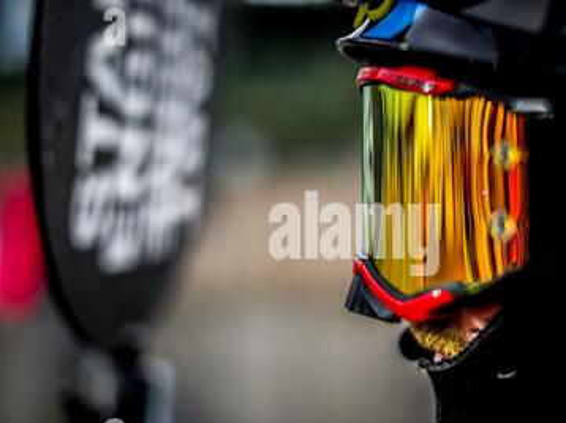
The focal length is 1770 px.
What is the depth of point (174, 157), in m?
1.063
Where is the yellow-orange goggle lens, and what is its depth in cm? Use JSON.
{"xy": [443, 188], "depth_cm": 83.3}
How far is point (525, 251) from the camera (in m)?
0.824
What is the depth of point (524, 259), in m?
0.824
